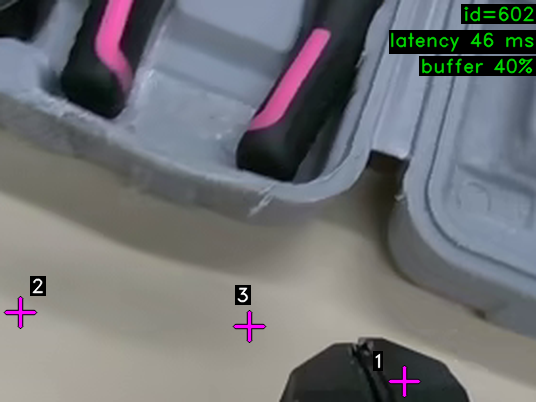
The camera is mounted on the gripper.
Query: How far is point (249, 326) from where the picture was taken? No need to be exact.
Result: 15 cm
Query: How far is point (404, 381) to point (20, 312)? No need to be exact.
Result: 9 cm
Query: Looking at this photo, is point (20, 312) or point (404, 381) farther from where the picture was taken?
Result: point (20, 312)
